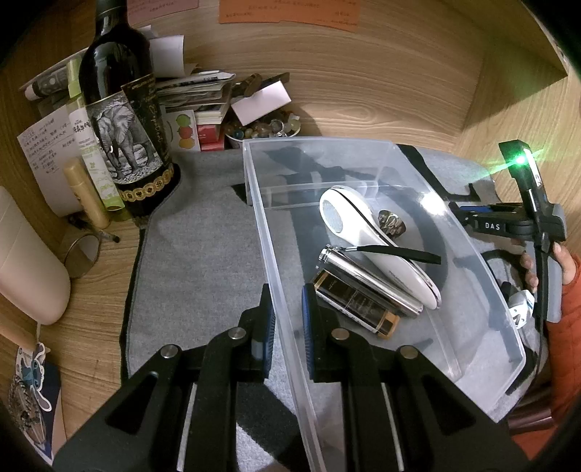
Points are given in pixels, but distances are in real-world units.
1. How far does the point at <259, 215> sit from the point at <137, 333>? Round it.
Roughly 15cm
2. How far into the scene is the point at <289, 296>, counting from the camera? Round it.
Roughly 18cm
3. What's the z-distance of the point at <394, 203> from the camera? Round it.
Roughly 23cm
4. Next: depth of the point at <299, 85> minus depth of the point at <137, 333>. Round it.
Roughly 16cm
5. Say whether the point at <351, 71> sits closer to the lens than the point at <329, 129> does.
Yes
6. How far from the camera would you say the point at <259, 215> is? Round it.
Roughly 13cm
7. Using depth, how far is the point at <394, 203> from the point at <351, 71>? Round it.
Roughly 24cm
8. Tell me how far it is between the point at <289, 296> and the point at <329, 129>. Round it.
Roughly 32cm
